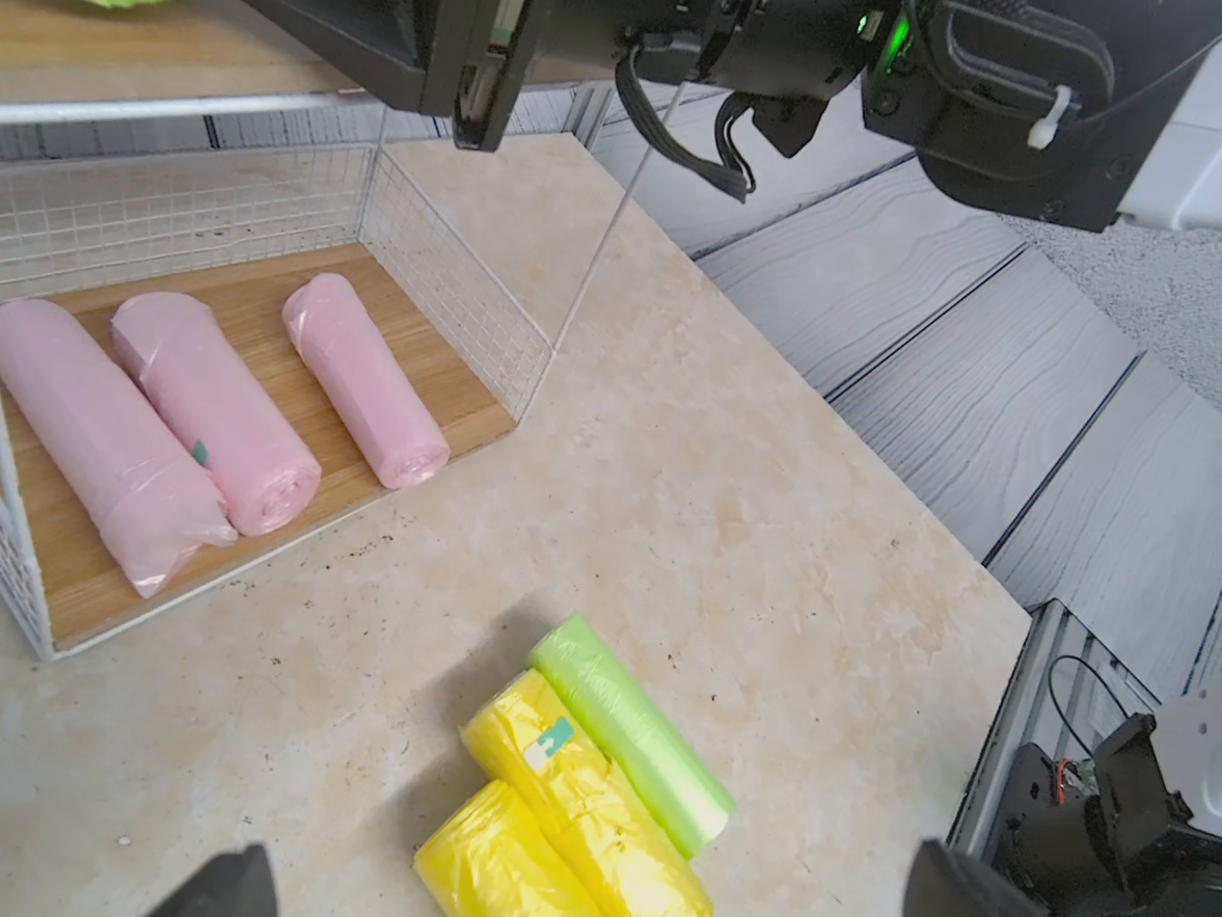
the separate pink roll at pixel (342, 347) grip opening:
43 millimetres
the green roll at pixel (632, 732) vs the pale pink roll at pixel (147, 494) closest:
the pale pink roll
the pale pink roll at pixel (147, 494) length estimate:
144 millimetres
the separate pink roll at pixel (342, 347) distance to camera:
406 millimetres
